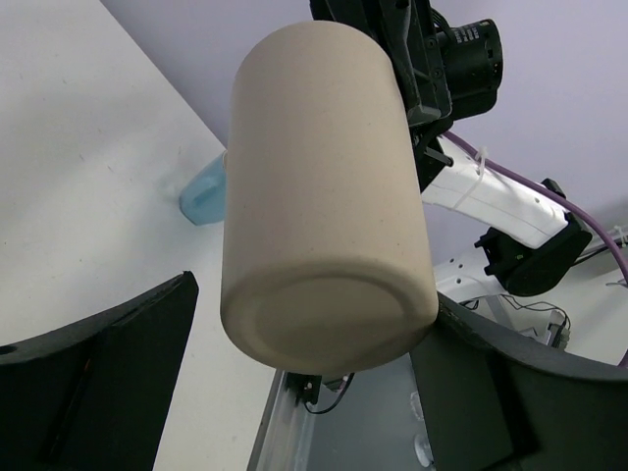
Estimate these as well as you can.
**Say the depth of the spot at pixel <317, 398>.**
62.8 cm

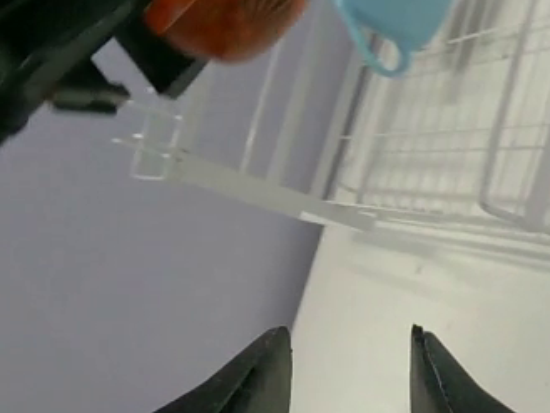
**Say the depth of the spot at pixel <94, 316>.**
76.9 cm

